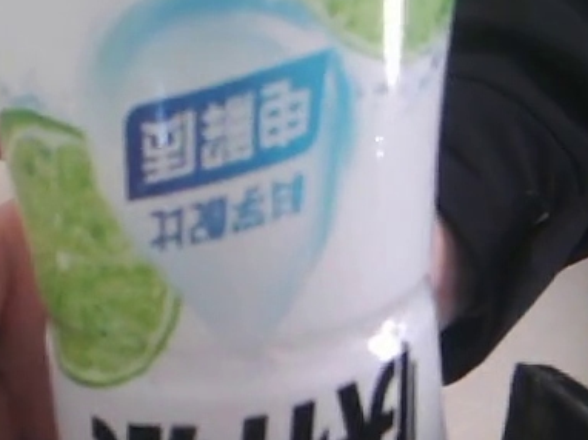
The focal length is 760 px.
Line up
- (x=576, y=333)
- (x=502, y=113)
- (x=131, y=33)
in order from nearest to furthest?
1. (x=131, y=33)
2. (x=502, y=113)
3. (x=576, y=333)

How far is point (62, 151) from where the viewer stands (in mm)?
82

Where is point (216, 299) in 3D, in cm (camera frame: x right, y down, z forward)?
(-0.9, 0.9, 8.6)

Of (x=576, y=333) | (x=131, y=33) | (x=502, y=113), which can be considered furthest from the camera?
(x=576, y=333)

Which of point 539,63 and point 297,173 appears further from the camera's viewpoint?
point 539,63

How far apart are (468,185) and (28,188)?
0.501 feet

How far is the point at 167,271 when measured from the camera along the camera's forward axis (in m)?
0.085

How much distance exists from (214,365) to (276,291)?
0.011 meters

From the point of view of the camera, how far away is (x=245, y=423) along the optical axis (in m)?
0.089

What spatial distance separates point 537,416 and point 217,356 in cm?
5.1

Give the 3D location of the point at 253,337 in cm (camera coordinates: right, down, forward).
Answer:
(-0.5, 1.4, 8.8)

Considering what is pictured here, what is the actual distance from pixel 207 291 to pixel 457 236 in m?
0.137

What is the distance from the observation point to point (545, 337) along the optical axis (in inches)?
15.73

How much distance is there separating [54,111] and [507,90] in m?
0.185

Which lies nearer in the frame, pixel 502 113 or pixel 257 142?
pixel 257 142

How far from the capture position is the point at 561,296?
407 millimetres

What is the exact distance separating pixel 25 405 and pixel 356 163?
0.253 ft

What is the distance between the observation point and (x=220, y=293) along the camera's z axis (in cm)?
8.6

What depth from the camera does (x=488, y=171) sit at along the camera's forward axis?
22.2 cm

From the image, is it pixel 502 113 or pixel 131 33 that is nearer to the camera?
pixel 131 33

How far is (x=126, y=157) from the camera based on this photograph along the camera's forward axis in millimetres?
81

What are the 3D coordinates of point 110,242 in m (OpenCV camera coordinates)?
(-0.021, 0.003, 0.085)

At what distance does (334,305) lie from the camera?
9.1 cm
